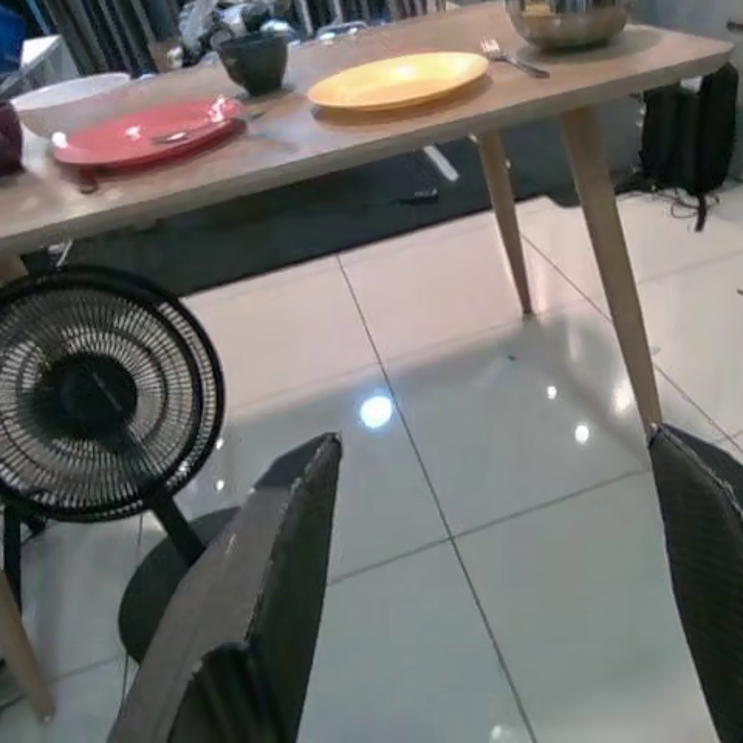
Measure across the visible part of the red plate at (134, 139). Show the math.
Real size ≈ 21.8 cm
Opposite edges: (57, 159), (244, 113)
Size in the image = √((244 - 57)² + (159 - 113)²) = 193 px
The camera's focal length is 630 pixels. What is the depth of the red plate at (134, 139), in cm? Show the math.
Distance = focal length · real size / size in the image = 630 · 21.8 / 193 = 71.2 cm
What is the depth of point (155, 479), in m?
0.852
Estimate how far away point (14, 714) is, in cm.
100.3
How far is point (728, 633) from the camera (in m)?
0.080
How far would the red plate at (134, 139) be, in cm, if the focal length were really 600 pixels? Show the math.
Distance = focal length · real size / size in the image = 600 · 21.8 / 193 = 67.8 cm
